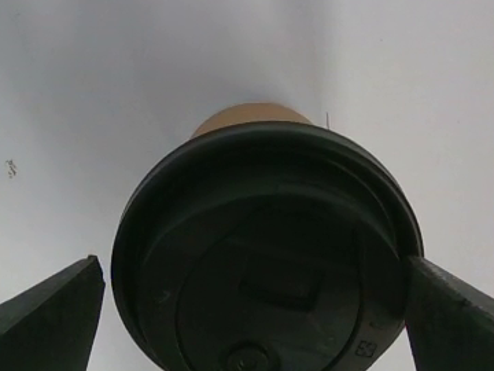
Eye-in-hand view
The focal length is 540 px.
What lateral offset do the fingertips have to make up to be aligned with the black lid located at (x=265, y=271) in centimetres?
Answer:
Probably 0.4 centimetres right.
